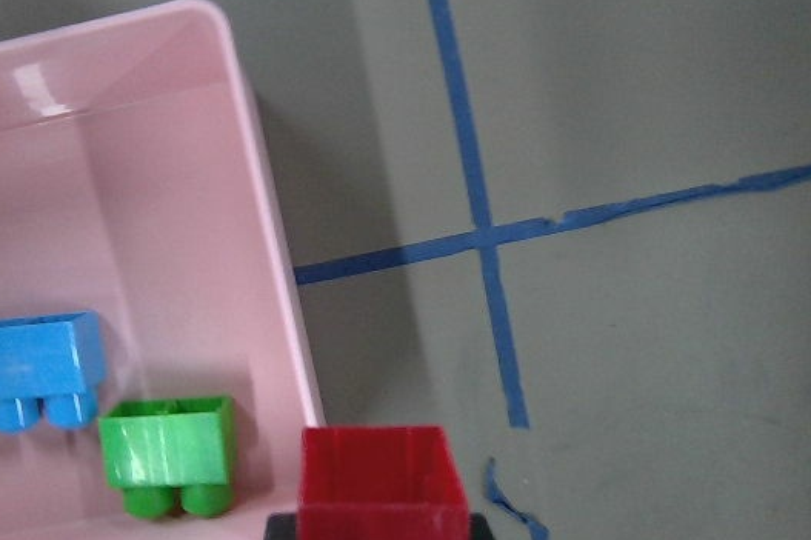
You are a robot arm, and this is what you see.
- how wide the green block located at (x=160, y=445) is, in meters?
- Roughly 0.065 meters.
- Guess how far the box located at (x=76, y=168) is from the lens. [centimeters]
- I'd estimate 38.2 centimeters.
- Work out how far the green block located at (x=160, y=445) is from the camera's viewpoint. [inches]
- About 14.3 inches from the camera.
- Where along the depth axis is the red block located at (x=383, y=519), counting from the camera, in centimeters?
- The camera is 13.0 centimeters from the red block located at (x=383, y=519).
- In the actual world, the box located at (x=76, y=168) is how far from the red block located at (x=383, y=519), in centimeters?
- Just about 31.0 centimeters.
